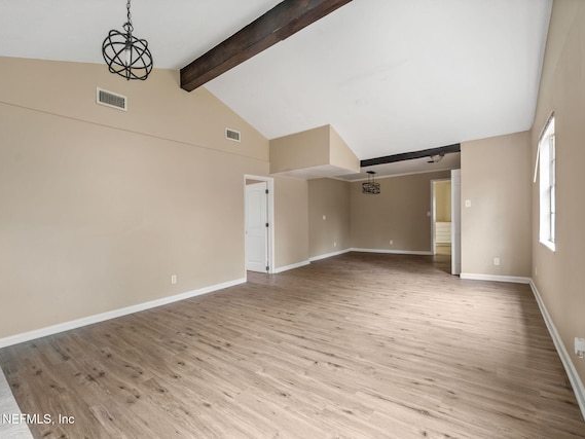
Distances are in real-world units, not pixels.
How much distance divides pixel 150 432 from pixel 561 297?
10.8 feet

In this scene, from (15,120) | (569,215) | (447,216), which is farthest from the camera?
(447,216)

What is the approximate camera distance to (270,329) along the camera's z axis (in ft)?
9.90

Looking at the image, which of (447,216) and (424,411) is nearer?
(424,411)

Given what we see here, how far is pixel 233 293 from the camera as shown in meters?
4.45

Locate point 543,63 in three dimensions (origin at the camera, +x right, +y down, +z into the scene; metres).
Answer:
(2.92, -1.82, 3.21)

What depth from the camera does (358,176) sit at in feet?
28.3

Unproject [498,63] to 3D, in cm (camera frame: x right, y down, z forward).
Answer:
(247, -188, 331)

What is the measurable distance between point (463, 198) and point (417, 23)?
11.0 ft

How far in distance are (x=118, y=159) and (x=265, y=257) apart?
3.38m

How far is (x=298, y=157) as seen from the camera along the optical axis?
527cm

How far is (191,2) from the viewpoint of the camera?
2615mm

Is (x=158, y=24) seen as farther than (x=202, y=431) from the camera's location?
Yes

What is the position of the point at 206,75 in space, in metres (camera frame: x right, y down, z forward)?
(-1.18, -1.97, 3.72)

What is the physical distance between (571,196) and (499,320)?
1.76 m

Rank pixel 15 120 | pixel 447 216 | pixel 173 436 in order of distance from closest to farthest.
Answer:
pixel 173 436 < pixel 15 120 < pixel 447 216

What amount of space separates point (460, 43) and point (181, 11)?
3.03 metres

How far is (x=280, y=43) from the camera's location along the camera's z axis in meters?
3.45

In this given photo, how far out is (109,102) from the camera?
3396 mm

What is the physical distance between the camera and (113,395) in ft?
6.25

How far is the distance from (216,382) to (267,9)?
3567 mm

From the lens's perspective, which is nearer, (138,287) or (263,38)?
(263,38)

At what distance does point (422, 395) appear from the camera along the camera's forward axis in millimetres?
1864
